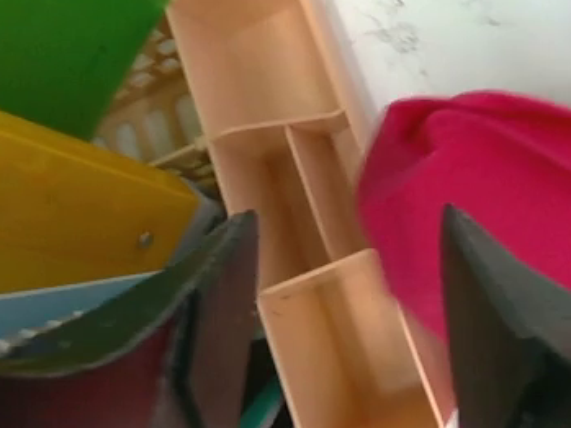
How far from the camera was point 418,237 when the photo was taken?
0.995ft

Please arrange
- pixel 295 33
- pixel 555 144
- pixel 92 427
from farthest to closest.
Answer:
pixel 295 33 > pixel 555 144 > pixel 92 427

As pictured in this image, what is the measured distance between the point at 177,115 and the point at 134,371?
1.186 ft

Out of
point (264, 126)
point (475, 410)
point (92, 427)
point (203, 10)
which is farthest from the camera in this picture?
point (203, 10)

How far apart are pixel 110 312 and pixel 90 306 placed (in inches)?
4.26

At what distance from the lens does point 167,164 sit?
1.083 feet

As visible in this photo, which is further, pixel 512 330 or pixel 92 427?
pixel 512 330

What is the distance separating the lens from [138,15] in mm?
327

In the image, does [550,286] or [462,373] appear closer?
[550,286]

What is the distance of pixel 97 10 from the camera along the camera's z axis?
0.306m

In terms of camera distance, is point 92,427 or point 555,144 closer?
point 92,427

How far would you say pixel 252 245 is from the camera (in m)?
0.147

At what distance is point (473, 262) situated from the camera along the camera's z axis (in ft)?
0.361

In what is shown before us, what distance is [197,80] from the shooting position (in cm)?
32.9

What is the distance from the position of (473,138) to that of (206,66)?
0.145 metres

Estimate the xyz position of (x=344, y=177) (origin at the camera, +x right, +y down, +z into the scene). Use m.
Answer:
(0.034, -0.021, 0.364)

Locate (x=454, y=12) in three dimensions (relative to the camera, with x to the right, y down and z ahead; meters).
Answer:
(0.100, -0.120, 0.363)

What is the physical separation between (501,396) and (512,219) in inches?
8.87

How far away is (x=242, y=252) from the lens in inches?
5.17

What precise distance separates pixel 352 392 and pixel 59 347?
29.9cm

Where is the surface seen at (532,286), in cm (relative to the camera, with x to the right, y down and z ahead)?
(3.7, 1.1, 9.5)

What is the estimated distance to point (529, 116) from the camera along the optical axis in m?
0.287

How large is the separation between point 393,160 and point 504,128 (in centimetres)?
5.8
